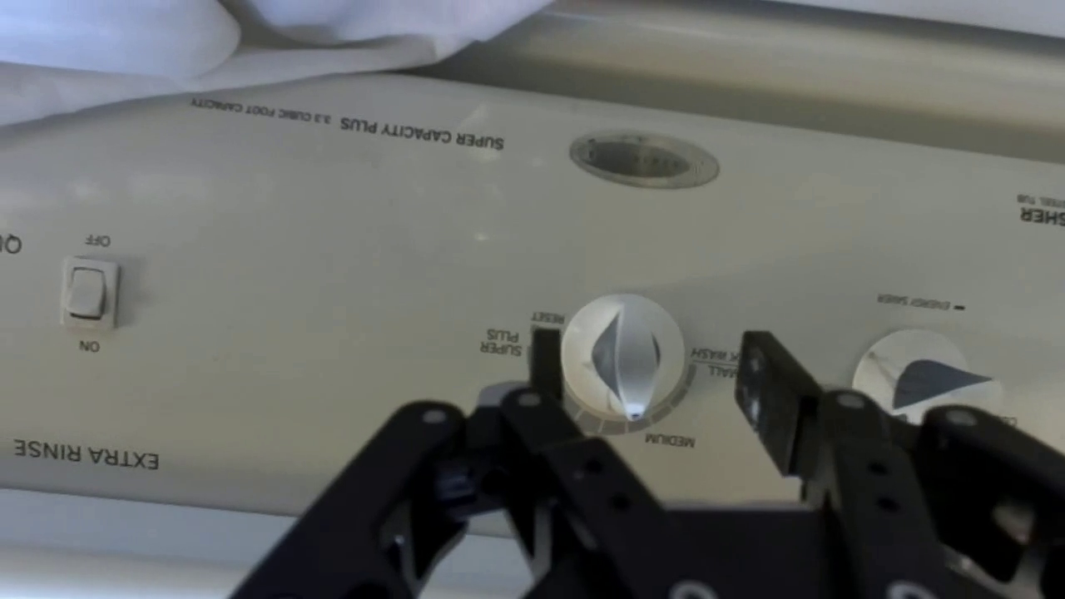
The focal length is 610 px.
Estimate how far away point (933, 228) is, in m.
0.207
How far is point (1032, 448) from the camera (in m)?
0.107
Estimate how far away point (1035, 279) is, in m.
0.208
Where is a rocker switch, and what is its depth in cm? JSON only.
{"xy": [86, 291], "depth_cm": 19.0}
